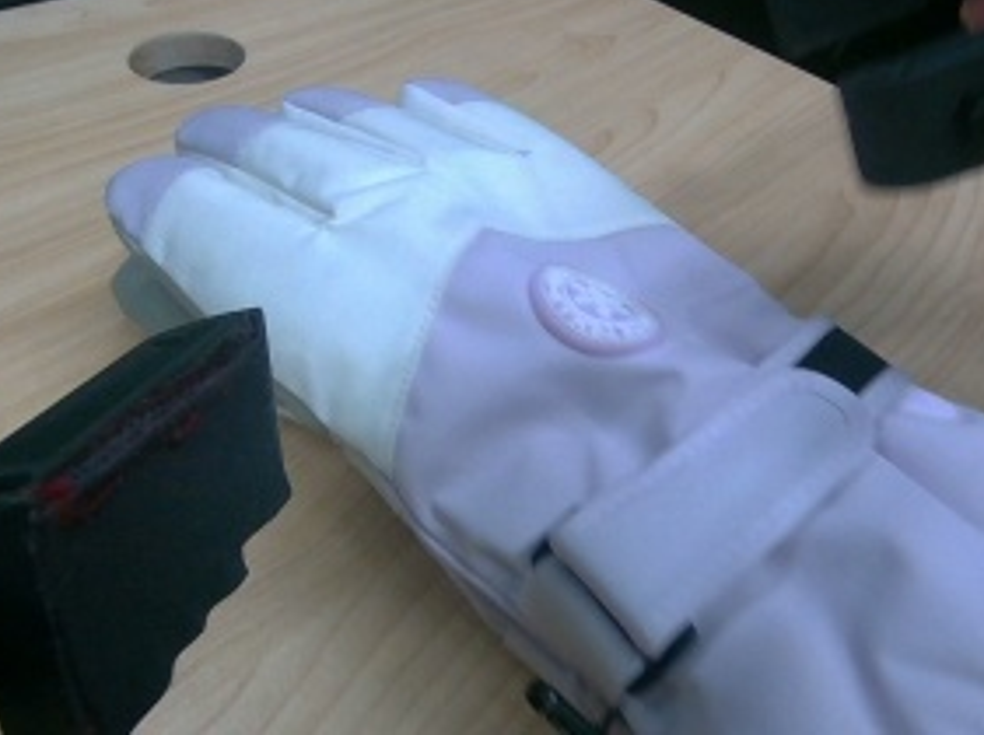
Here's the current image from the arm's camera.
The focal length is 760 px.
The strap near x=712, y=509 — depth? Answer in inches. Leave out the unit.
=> 5.4
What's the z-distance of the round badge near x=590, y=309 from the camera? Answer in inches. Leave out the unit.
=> 6.2
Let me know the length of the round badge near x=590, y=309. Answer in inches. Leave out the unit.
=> 1.0
